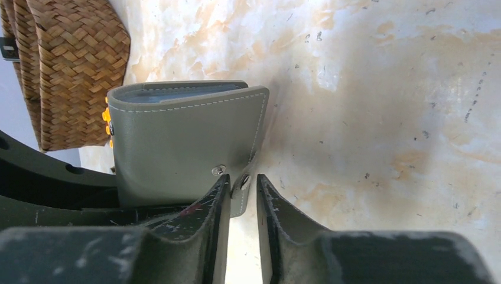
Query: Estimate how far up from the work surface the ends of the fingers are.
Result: 2.5 centimeters
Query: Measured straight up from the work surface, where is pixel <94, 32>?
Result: 3.4 centimeters
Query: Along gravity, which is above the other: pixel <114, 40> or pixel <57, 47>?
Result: pixel <57, 47>
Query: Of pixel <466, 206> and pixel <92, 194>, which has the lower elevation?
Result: pixel <466, 206>
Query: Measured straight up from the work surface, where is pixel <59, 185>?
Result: 10.5 centimeters
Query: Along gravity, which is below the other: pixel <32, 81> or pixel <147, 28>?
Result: pixel <147, 28>
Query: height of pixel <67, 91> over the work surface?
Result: 5.7 centimeters
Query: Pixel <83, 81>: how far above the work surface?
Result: 4.3 centimeters
